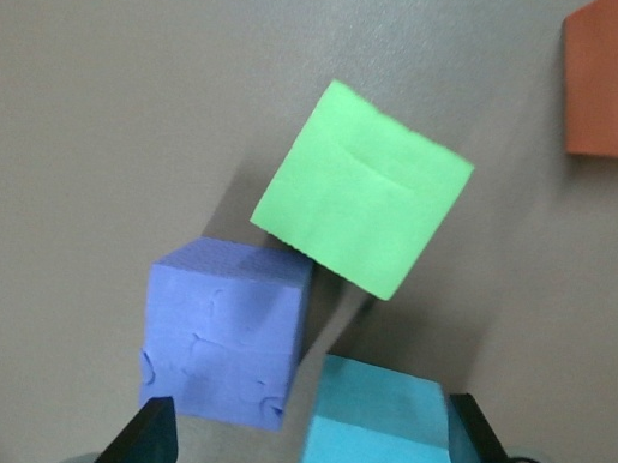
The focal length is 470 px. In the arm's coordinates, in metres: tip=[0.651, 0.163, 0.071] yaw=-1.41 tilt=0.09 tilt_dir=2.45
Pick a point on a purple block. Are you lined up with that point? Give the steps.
Purple block: at (227, 326)
Where the gripper would land: (331, 322)
Gap right in the image ≈ -0.034 m
Gap up in the image ≈ 0.021 m
Image right, in the arm's axes = (cos(yaw), sin(yaw)) = (cos(-1.41), sin(-1.41)) = (0.160, -0.987)
Image up, in the arm's axes = (-sin(yaw), cos(yaw)) = (0.987, 0.160)
Move = gap right * image right + gap up * image up = -0.034 * (0.160, -0.987) + 0.021 * (0.987, 0.160) = (0.015, 0.037) m
Goal = tip + move = (0.651, 0.163) + (0.015, 0.037) = (0.666, 0.200) m
Length of the move = sqrt(0.015^2 + 0.037^2) = 0.040 m
Lined up (within 0.02 m)? 0.040 >= 0.02, so no
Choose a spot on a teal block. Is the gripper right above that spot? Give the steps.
Teal block: at (377, 446)
Where the gripper would land: (331, 322)
Gap right in the image ≈ 0.023 m
Gap up in the image ≈ -0.030 m
Image right, in the arm's axes = (cos(yaw), sin(yaw)) = (cos(-1.41), sin(-1.41)) = (0.160, -0.987)
Image up, in the arm's axes = (-sin(yaw), cos(yaw)) = (0.987, 0.160)
Move = gap right * image right + gap up * image up = 0.023 * (0.160, -0.987) + (-0.030) * (0.987, 0.160) = (-0.026, -0.028) m
Goal = tip + move = (0.651, 0.163) + (-0.026, -0.028) = (0.625, 0.135) m
Length of the move = sqrt((-0.026)^2 + (-0.028)^2) = 0.038 m
Lined up (within 0.02 m)? 0.038 >= 0.02, so no
